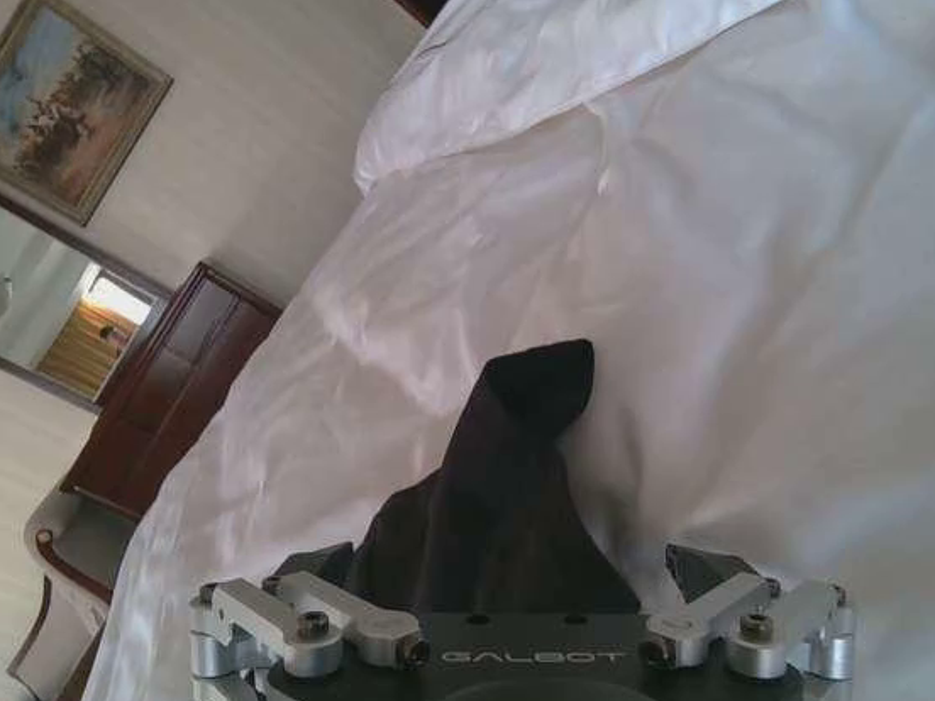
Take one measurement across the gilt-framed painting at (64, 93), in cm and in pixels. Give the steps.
True span ≈ 79.9 cm
Opposite edges: (10, 183), (103, 30)
Span in the image = sqrt((103 - 10)^2 + (183 - 30)^2) = 179 px
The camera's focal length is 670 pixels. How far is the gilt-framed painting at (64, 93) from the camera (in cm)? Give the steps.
Distance = focal length * true span / span in the image = 670 * 79.9 / 179 = 299.1 cm
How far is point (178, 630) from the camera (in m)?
0.673
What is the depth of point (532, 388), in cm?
28.8
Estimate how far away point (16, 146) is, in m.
2.918
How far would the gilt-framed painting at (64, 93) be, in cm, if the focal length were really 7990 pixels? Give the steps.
Distance = focal length * true span / span in the image = 7990 * 79.9 / 179 = 3566.5 cm
